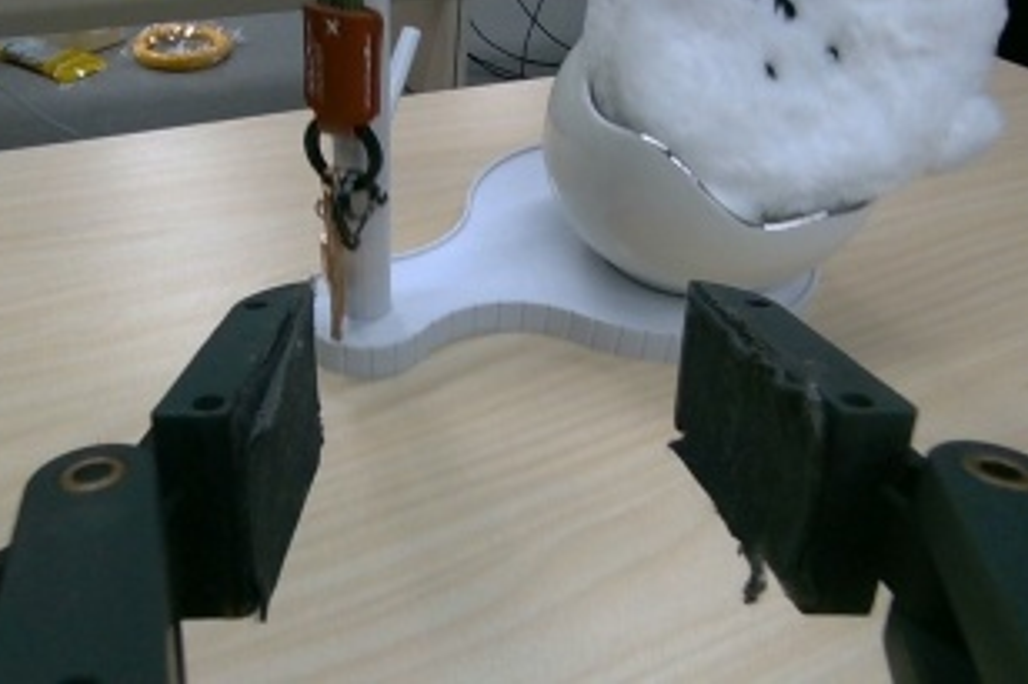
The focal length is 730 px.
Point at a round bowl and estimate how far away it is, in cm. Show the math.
Position in the image: (642, 208)
Edges: (545, 134), (809, 271)
Apparent size = √((809 - 545)² + (271 - 134)²) = 297 px
True size ≈ 11.3 cm
Depth = focal length × true size / apparent size = 730 × 11.3 / 297 = 27.8 cm
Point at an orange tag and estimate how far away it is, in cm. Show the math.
Position in the image: (342, 31)
Edges: (343, 11), (343, 131)
Apparent size = 131 - 11 = 120 px
True size ≈ 3.4 cm
Depth = focal length × true size / apparent size = 730 × 3.4 / 120 = 20.7 cm
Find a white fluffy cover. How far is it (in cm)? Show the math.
Position in the image: (826, 105)
Edges: (579, 50), (992, 50)
Apparent size = 992 - 579 = 413 px
True size ≈ 14.4 cm
Depth = focal length × true size / apparent size = 730 × 14.4 / 413 = 25.5 cm
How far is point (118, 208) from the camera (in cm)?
35.8
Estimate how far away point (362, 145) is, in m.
0.227
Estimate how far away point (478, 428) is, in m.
0.258
